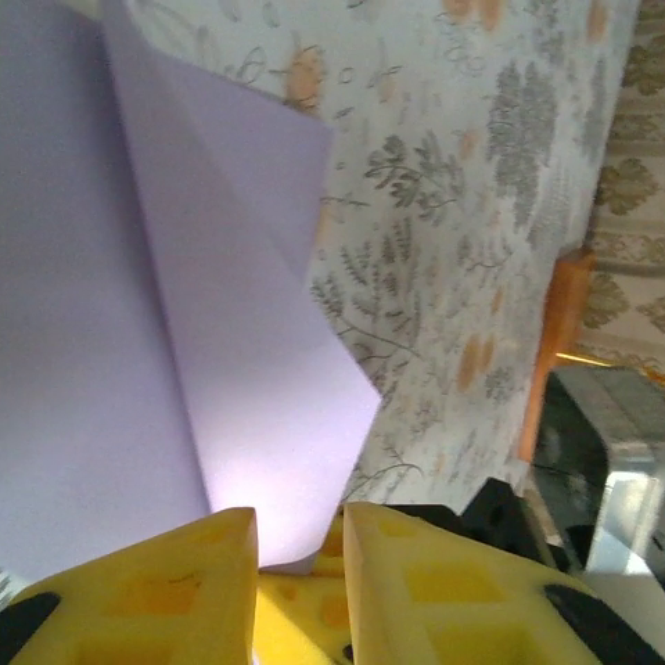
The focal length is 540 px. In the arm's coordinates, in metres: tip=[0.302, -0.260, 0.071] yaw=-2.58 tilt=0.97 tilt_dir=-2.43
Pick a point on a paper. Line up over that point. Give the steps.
Paper: pixel (162, 319)
Going straight down, the gripper lands at: (103, 441)
Gap right in the picture ≈ 0.020 m
Gap up in the picture ≈ 0.025 m
Picture right, in the arm's axes = (cos(yaw), sin(yaw)) = (cos(-2.58), sin(-2.58)) = (-0.846, -0.533)
Picture up, in the arm's axes = (-sin(yaw), cos(yaw)) = (0.533, -0.846)
Move = gap right * picture right + gap up * picture up = 0.020 * (-0.846, -0.533) + 0.025 * (0.533, -0.846) = (-0.004, -0.032) m
Goal = tip + move = (0.302, -0.260) + (-0.004, -0.032) = (0.298, -0.292) m
Distance to move = sqrt((-0.004)^2 + (-0.032)^2) = 0.032 m
Lined up before moving (within 0.02 m)? 0.032 >= 0.02, so no
